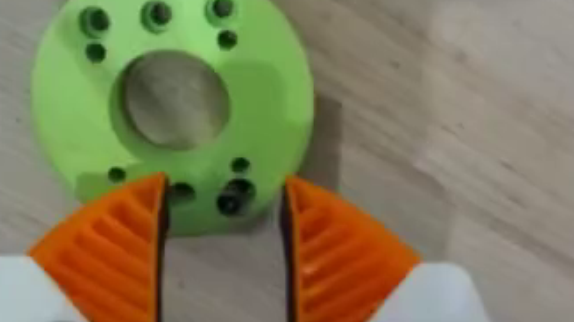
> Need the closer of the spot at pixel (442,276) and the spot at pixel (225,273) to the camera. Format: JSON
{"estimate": "spot at pixel (442,276)"}
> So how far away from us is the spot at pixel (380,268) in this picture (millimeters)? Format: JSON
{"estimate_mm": 168}
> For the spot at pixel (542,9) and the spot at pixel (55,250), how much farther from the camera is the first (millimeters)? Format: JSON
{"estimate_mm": 43}
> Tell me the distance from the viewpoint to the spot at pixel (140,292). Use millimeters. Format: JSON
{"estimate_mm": 147}
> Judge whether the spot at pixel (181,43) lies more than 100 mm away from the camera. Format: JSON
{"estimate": true}
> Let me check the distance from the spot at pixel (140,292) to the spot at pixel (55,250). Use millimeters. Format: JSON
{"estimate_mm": 28}
